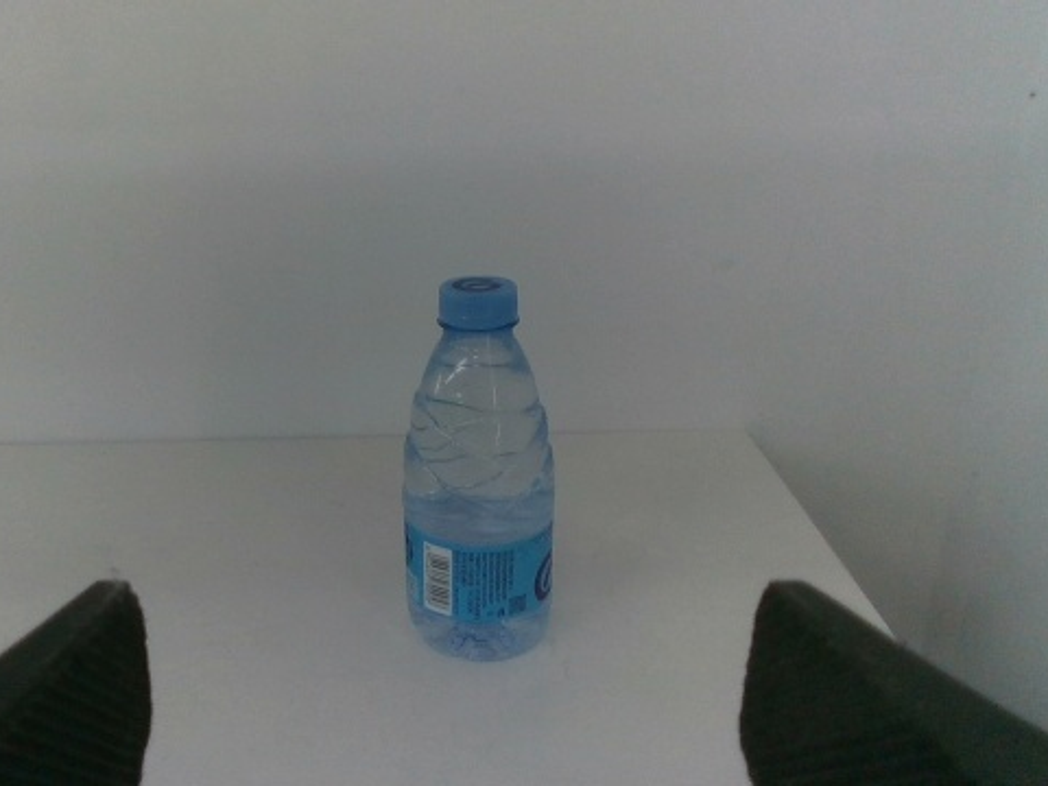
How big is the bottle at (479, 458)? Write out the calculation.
Real span ≈ 16.2 cm
Endpoints: (479, 278), (479, 660)
Span in pixels = 660 - 278 = 382 px
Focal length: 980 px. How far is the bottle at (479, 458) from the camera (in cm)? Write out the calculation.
Distance = focal length * real span / span in pixels = 980 * 16.2 / 382 = 41.6 cm
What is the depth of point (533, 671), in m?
0.42
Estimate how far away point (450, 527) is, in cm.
40.0
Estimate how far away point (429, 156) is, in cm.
57.0
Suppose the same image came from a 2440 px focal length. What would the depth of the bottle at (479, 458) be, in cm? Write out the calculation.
Distance = focal length * real span / span in pixels = 2440 * 16.2 / 382 = 103.5 cm
